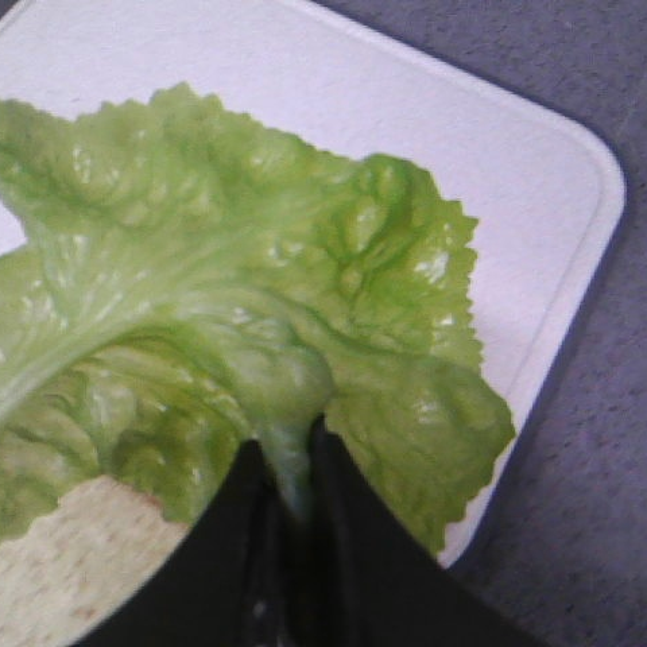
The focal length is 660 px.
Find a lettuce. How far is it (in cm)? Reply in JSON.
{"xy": [223, 282], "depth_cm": 12.4}
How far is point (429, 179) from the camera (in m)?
0.154
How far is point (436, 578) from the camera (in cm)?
7.2
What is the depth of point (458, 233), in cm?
15.2
